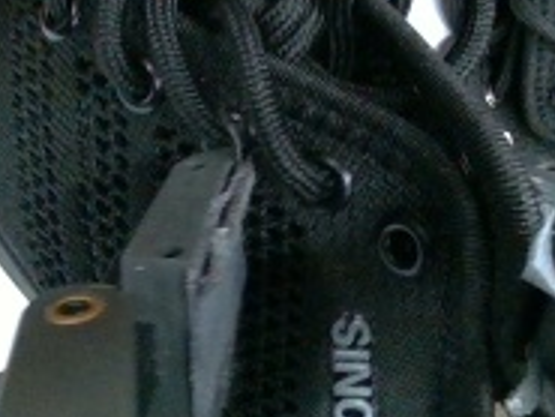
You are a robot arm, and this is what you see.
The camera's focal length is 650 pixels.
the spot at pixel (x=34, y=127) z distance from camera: 11 centimetres.
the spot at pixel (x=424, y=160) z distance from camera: 9 centimetres.
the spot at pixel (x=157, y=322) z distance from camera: 7 centimetres.
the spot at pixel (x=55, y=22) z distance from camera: 10 centimetres.
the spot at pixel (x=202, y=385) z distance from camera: 8 centimetres.
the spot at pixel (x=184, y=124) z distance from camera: 10 centimetres.
